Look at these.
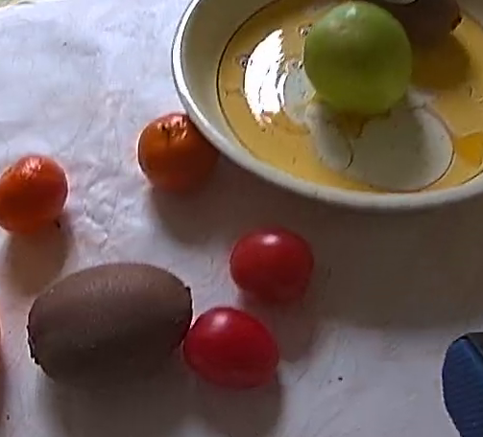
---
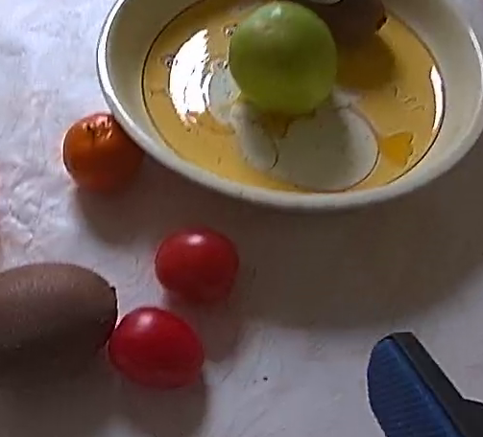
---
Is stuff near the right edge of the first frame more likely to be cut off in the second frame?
no
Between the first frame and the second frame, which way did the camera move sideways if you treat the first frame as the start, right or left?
right
